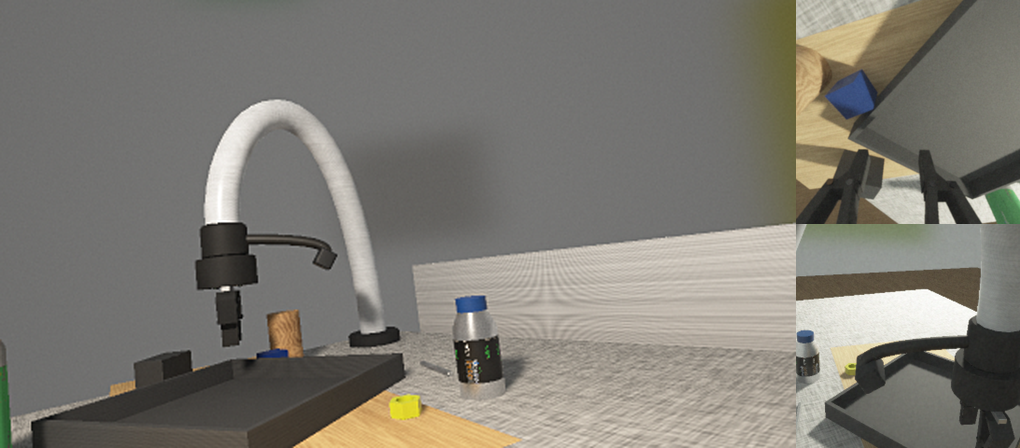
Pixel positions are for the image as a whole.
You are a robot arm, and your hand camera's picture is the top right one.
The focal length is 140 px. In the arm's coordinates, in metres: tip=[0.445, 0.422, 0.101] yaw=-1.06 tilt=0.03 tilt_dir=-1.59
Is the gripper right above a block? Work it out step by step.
Block: pixel (853, 95)
Where the gripper would land: (895, 119)
Offset right in the picture ≈ -0.036 m
Offset up in the picture ≈ 0.056 m
Picture right, in the arm's axes = (cos(yaw), sin(yaw)) = (cos(-1.06), sin(-1.06)) = (0.489, -0.872)
Picture up, in the arm's axes = (-sin(yaw), cos(yaw)) = (0.872, 0.489)
Move = offset right × picture right + offset up × picture up = -0.036 × (0.489, -0.872) + 0.056 × (0.872, 0.489) = (0.031, 0.059) m
New position = tip + move = (0.445, 0.422) + (0.031, 0.059) = (0.476, 0.481) m
Length of the move = √(0.031² + 0.059²) = 0.067 m
Lined up (within 0.02 m)? 0.067 ≥ 0.02, so no
